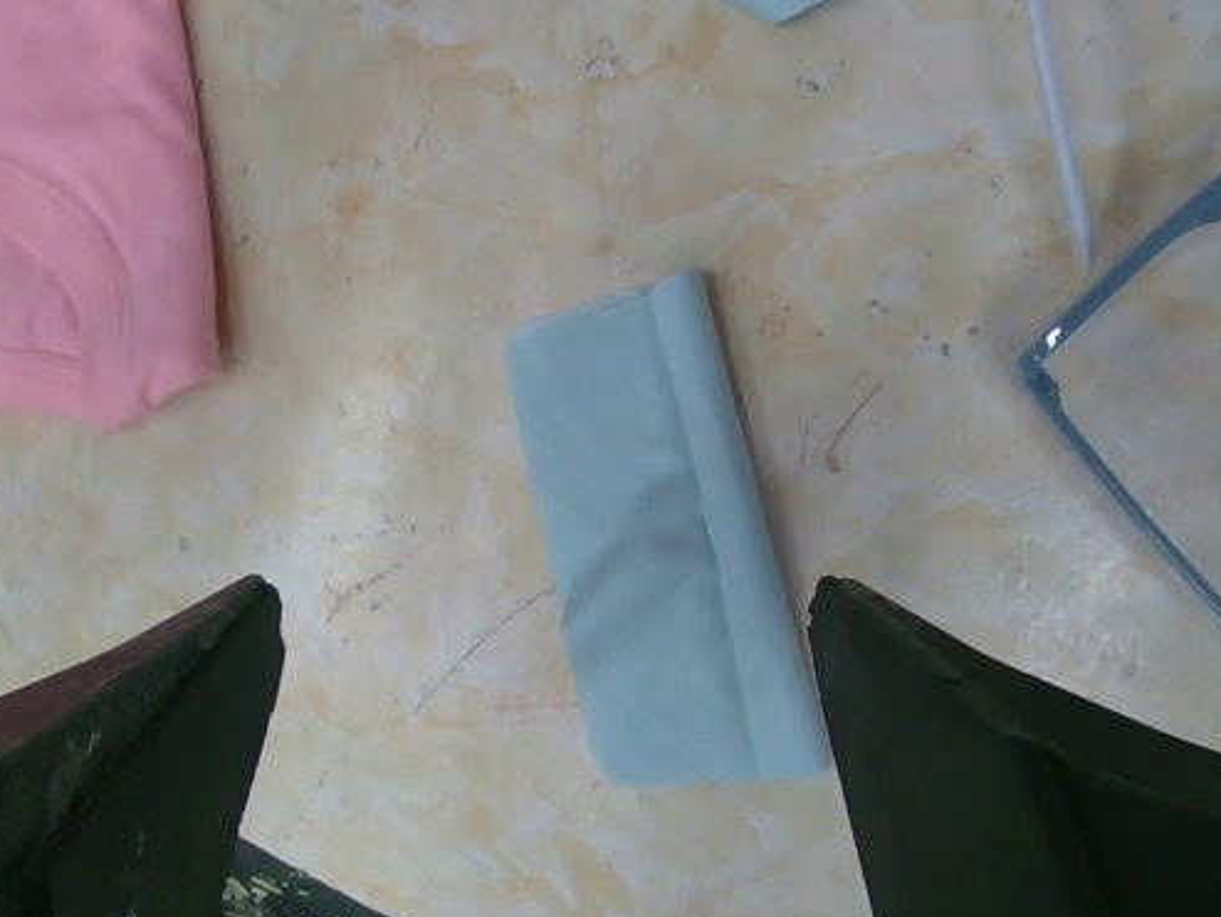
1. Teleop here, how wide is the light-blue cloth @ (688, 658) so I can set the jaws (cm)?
roughly 6.2 centimetres
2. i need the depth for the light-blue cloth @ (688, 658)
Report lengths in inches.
10.5 inches or so.
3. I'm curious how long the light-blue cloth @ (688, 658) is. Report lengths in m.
My estimate is 0.136 metres.
